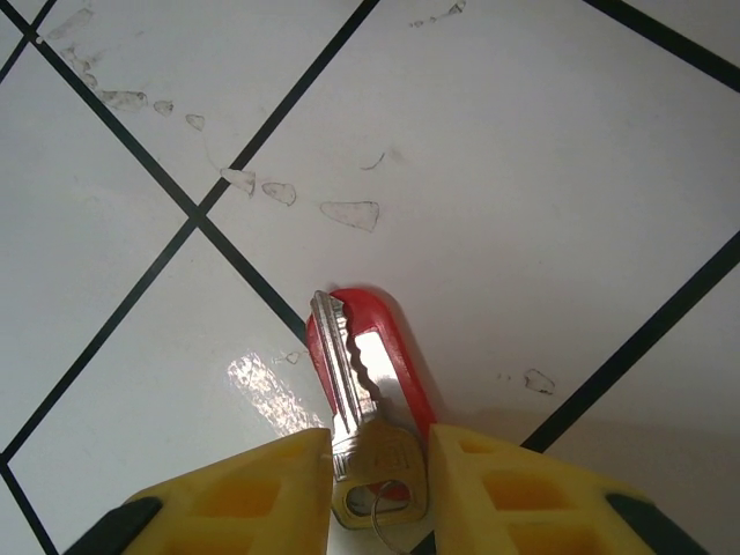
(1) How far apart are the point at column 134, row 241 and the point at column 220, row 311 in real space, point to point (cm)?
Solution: 3.7cm.
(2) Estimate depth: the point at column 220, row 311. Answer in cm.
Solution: 12.0cm.
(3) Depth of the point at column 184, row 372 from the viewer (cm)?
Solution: 12.2cm.
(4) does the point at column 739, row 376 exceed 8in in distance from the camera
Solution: Nope.
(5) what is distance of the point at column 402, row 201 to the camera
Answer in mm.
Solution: 108mm.
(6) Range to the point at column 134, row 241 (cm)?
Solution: 13.2cm.
